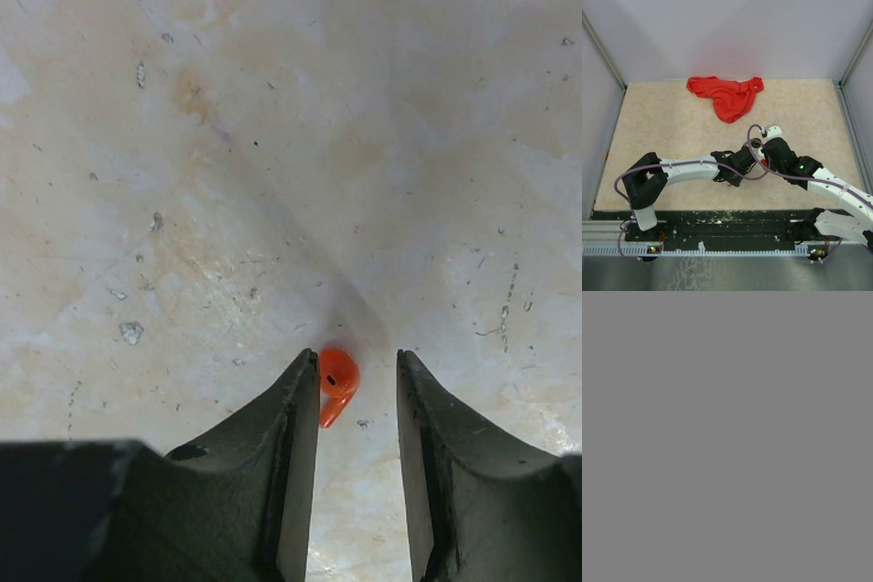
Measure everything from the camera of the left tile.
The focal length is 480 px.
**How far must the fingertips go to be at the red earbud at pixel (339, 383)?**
approx 21 millimetres

